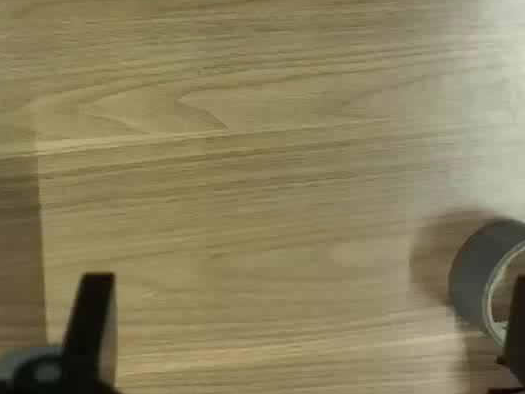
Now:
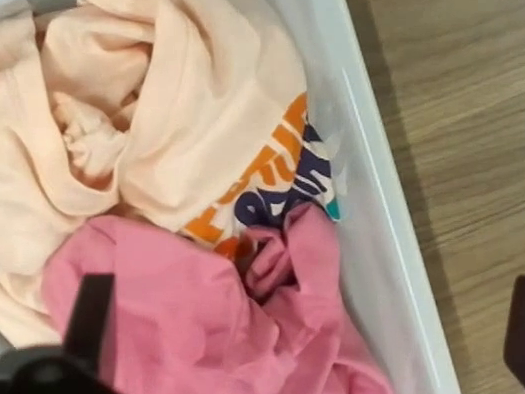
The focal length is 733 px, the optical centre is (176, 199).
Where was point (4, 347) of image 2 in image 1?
out of view
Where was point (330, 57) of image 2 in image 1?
out of view
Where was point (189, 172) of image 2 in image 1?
out of view
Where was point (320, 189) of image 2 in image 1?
out of view
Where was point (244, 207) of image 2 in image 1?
out of view
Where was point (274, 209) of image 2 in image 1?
out of view
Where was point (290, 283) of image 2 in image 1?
out of view
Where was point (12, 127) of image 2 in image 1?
out of view
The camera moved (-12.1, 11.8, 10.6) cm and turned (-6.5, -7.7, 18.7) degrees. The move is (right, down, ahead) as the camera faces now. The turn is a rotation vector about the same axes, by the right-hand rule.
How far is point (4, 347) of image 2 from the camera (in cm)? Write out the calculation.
In image 1: out of view, so can't triangulate
Estimated depth ≈ 45.9 cm
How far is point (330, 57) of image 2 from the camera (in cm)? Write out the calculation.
In image 1: out of view, so can't triangulate
Estimated depth ≈ 33.7 cm
